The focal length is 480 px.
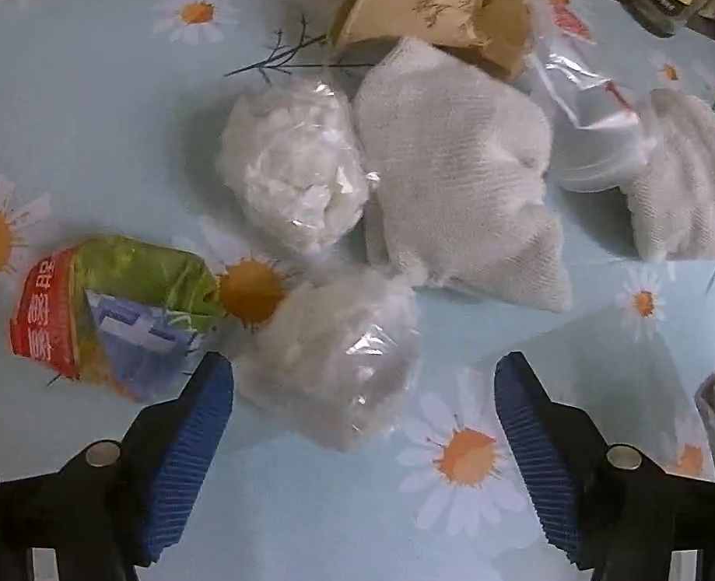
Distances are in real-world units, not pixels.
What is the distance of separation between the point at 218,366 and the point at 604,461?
87mm

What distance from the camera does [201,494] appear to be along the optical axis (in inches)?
5.58

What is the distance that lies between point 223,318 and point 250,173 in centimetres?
5.2

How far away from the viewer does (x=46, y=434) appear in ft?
0.43

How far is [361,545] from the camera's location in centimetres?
15.0

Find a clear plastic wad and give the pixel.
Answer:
(331, 367)

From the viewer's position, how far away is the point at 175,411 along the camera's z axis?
0.09 m

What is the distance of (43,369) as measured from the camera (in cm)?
13.7

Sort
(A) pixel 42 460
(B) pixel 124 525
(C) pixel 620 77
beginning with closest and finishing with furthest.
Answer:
(B) pixel 124 525 < (A) pixel 42 460 < (C) pixel 620 77

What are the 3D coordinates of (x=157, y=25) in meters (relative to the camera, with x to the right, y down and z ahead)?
(-0.089, -0.114, 0.174)

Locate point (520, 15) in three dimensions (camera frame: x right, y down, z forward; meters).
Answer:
(0.063, -0.105, 0.156)

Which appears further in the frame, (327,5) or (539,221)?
(327,5)

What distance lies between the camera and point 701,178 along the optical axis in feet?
0.54

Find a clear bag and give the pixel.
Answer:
[587, 110]

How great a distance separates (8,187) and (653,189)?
257 millimetres

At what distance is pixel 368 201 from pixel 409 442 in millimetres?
83

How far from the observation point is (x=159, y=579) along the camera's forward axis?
13.0 cm

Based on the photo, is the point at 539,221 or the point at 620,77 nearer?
the point at 539,221

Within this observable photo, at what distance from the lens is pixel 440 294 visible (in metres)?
0.18
